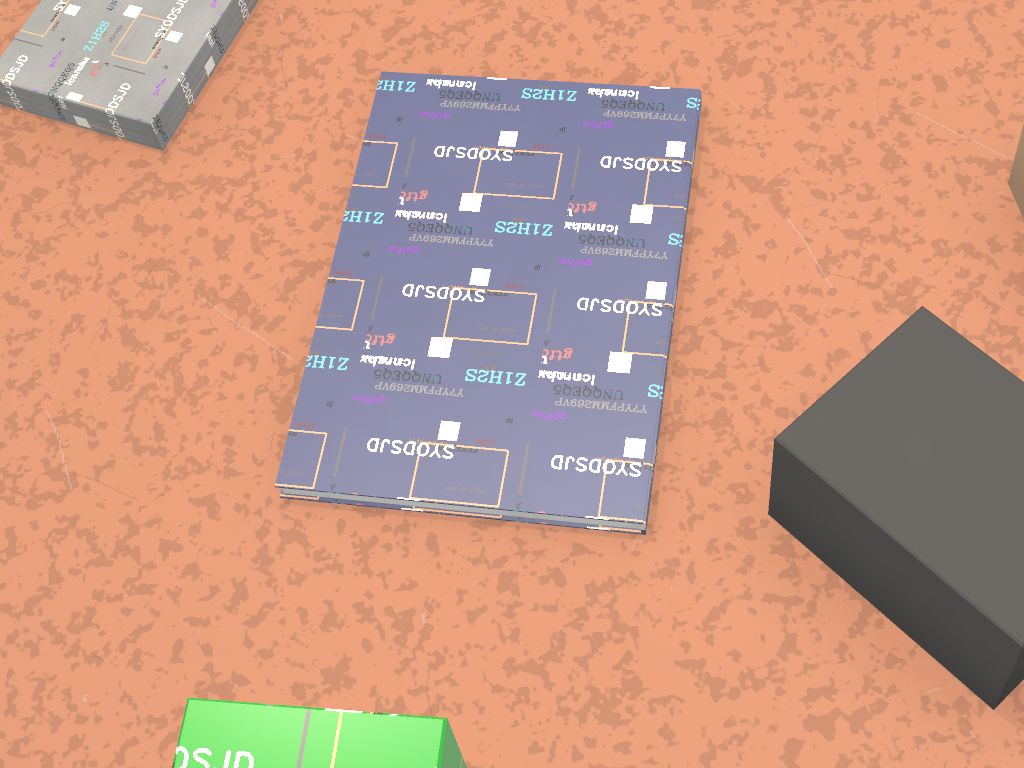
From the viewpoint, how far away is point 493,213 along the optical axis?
748 millimetres

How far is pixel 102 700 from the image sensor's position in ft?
2.154

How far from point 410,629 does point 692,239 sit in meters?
0.223

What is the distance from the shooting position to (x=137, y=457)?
71.3cm

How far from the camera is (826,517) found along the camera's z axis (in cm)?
62.3

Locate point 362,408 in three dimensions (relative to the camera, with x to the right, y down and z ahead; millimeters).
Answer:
(-64, 11, 701)

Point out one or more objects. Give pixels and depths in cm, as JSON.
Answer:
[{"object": "book", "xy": [500, 303], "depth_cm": 72.2}]

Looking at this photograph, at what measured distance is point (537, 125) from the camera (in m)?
0.772

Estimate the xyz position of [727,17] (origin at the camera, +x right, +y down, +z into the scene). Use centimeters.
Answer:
(10.7, -18.2, 80.9)

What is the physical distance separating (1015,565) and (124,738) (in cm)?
34.8

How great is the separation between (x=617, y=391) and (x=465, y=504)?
82 millimetres

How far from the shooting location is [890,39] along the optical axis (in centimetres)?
79.1

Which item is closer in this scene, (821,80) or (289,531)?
(289,531)

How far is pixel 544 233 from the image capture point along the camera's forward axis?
2.425ft

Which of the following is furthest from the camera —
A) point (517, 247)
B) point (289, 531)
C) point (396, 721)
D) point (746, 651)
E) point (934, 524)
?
point (517, 247)

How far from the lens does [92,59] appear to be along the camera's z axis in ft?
2.649

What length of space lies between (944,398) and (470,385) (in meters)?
0.201

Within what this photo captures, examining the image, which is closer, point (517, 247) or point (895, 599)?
point (895, 599)
